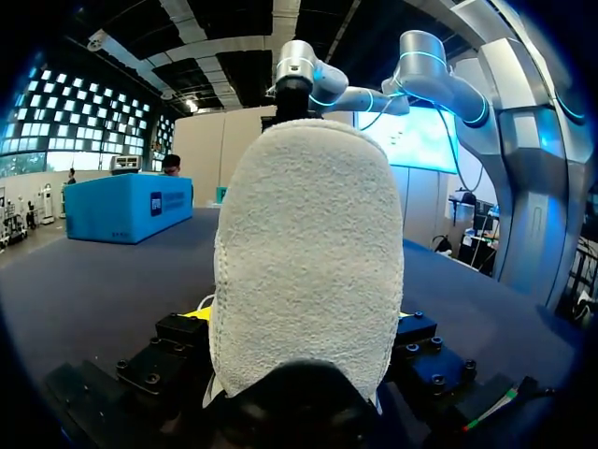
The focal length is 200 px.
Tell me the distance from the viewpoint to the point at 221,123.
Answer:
2133 mm
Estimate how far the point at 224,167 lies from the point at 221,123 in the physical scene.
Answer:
611 mm
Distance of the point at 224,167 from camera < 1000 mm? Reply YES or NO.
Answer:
NO
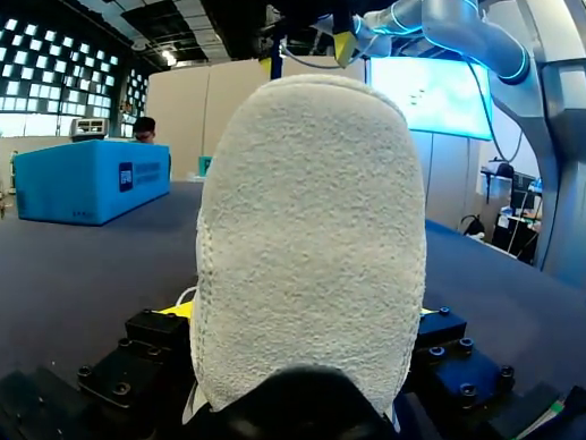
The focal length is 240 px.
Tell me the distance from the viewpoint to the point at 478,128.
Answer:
1346 mm
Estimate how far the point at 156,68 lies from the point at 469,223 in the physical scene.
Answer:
7164 mm
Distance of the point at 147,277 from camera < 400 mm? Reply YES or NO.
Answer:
YES
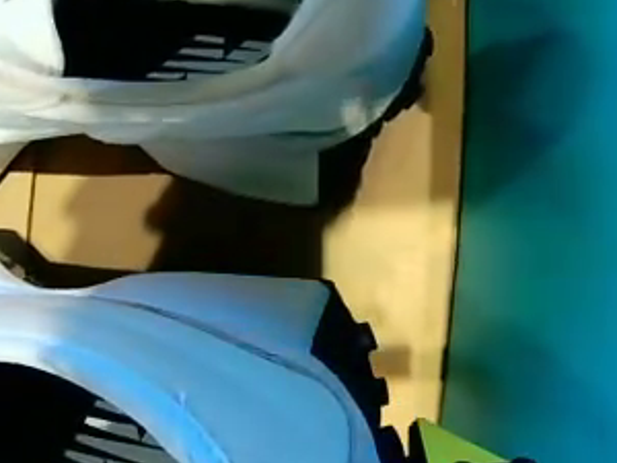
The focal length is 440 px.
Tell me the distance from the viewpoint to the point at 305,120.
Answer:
120 mm
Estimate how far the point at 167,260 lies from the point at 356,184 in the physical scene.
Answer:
92 mm
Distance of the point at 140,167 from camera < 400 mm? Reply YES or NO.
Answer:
YES
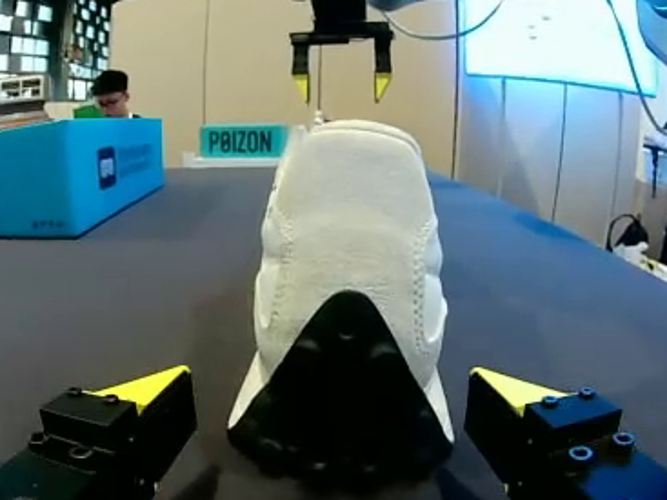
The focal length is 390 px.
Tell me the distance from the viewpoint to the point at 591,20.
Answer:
1328 mm
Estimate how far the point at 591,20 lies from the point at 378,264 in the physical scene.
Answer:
2091 mm
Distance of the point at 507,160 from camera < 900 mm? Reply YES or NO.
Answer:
NO
